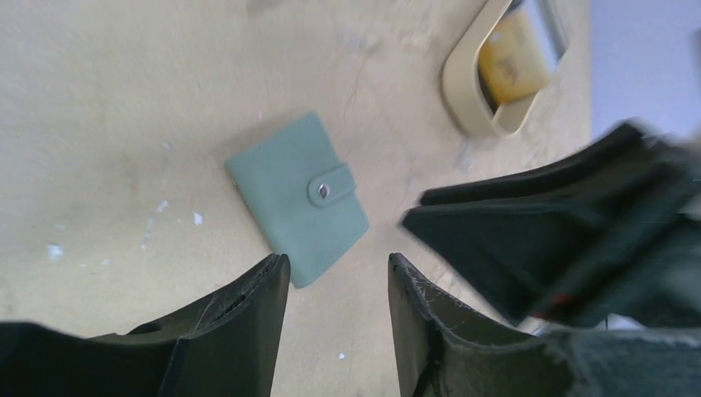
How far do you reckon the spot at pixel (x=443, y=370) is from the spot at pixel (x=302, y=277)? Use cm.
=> ~20.0 cm
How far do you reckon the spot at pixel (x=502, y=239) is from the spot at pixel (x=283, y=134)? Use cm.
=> ~15.2 cm
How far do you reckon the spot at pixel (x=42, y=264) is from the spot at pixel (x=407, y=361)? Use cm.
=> ~19.2 cm
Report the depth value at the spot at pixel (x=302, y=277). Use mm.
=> Its depth is about 254 mm.
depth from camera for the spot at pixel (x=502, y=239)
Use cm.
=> 17.5 cm from the camera.
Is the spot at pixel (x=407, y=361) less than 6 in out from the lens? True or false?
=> true
